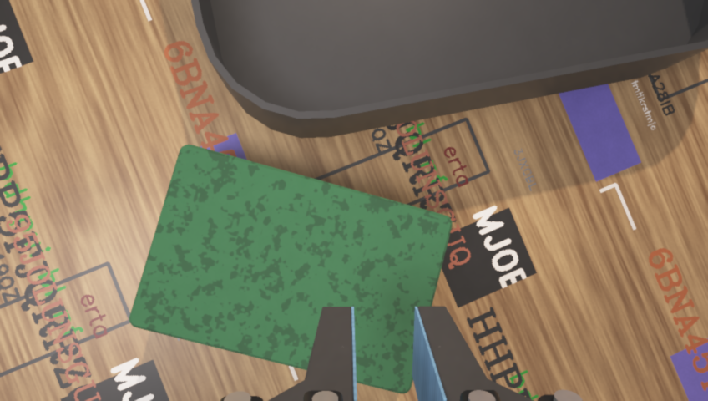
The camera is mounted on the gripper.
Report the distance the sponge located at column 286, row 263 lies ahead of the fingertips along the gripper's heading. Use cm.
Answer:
approx. 4.1cm
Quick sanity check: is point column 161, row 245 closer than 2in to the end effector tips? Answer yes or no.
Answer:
no
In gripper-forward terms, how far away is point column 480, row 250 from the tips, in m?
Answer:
approx. 0.074m
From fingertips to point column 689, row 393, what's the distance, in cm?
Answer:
approx. 16.2cm
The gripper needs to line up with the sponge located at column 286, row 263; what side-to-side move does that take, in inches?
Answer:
1.2in to the left
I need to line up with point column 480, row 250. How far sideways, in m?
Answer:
0.046m to the right
